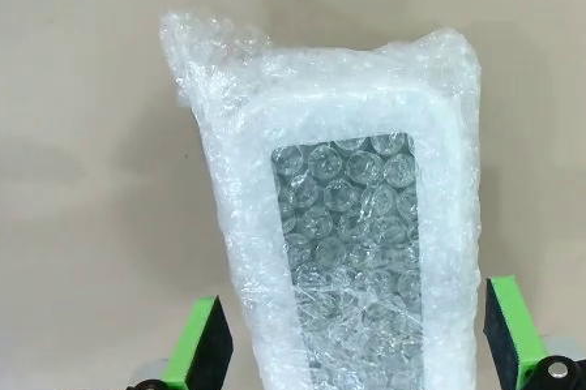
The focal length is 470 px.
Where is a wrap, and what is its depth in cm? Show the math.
Location: (349, 264)
Edge pixels: (222, 233), (478, 233)
Span in the image = 478 - 222 = 256 px
True span ≈ 7.9 cm
Distance = focal length · true span / span in the image = 470 · 7.9 / 256 = 14.5 cm
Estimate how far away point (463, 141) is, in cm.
13.3
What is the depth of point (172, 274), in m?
0.202
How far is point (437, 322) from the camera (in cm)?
15.0
